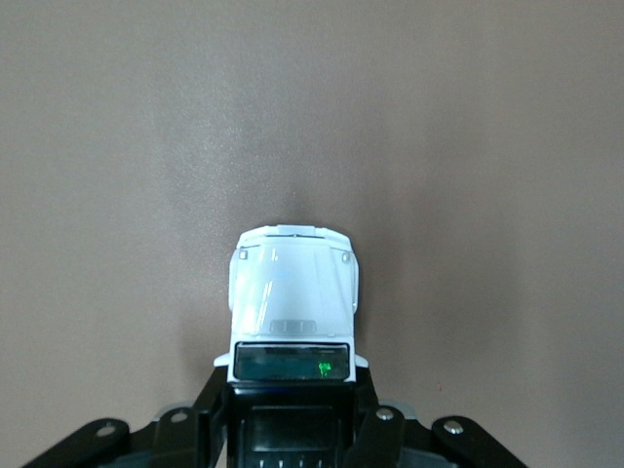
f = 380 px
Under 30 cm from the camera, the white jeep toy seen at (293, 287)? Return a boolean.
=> true
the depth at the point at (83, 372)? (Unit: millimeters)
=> 171
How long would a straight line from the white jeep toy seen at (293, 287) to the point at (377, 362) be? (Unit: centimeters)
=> 6.7
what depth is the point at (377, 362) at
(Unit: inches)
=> 7.0
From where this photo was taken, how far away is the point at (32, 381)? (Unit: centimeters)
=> 17.1
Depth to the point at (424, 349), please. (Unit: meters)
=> 0.177
